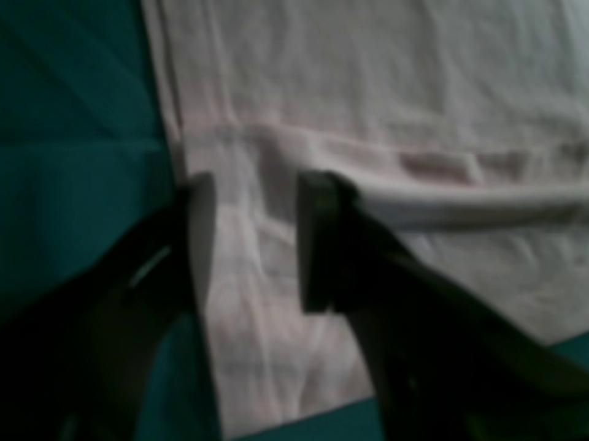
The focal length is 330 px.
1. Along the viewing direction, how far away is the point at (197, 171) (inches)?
about 6.3 inches
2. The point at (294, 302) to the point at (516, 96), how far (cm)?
about 18.0 centimetres
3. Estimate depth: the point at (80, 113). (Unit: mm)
about 149 millimetres
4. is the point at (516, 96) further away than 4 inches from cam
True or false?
true
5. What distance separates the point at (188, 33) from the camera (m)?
about 0.165 metres
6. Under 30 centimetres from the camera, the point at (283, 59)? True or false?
true
